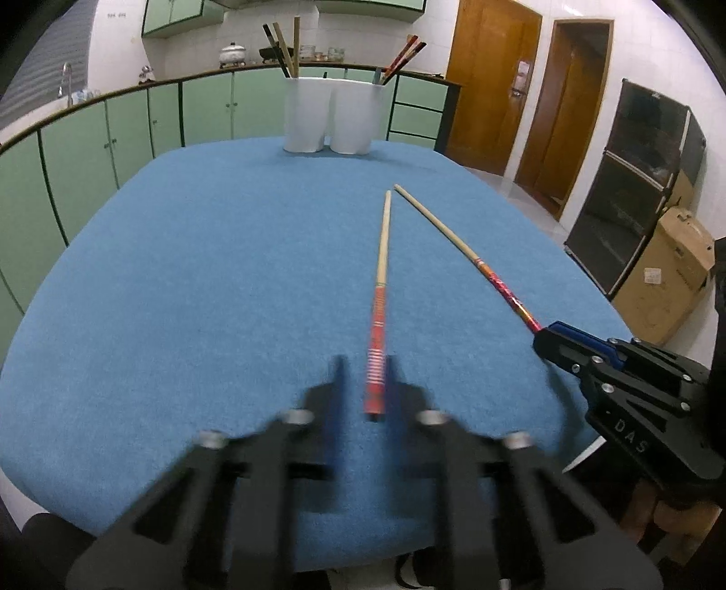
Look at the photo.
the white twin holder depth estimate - 36 cm
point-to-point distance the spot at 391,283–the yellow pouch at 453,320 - not in view
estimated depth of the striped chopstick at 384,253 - 20 cm
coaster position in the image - no coaster visible
